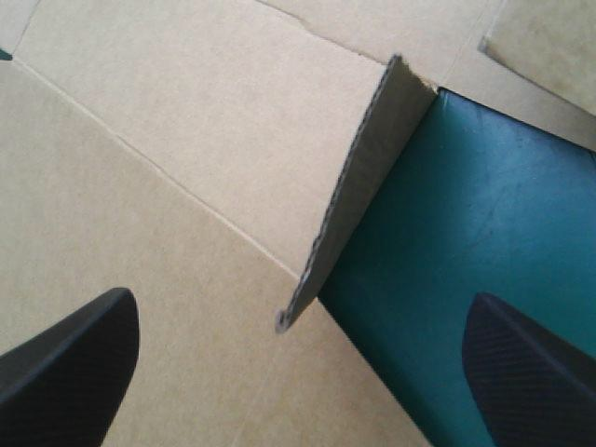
### Sideways move to line up with the teal-green desk cover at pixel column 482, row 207, please. [inches]
Right: 2.8 inches

### Where does the teal-green desk cover lie vertically with respect to the gripper's line of approach, according to the wrist camera, in inches?
Up: 0.3 inches

### How far ahead of the fingertips is the teal-green desk cover, measured along the gripper's pointing direction, in inches?
2.6 inches

